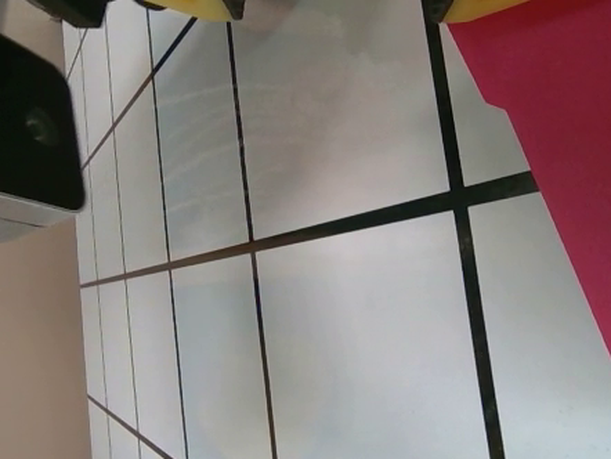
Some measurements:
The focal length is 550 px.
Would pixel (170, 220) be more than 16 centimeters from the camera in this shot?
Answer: Yes.
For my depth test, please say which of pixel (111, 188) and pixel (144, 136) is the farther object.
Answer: pixel (111, 188)
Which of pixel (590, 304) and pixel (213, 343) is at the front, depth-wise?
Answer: pixel (590, 304)
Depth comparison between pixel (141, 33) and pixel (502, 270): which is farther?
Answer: pixel (141, 33)
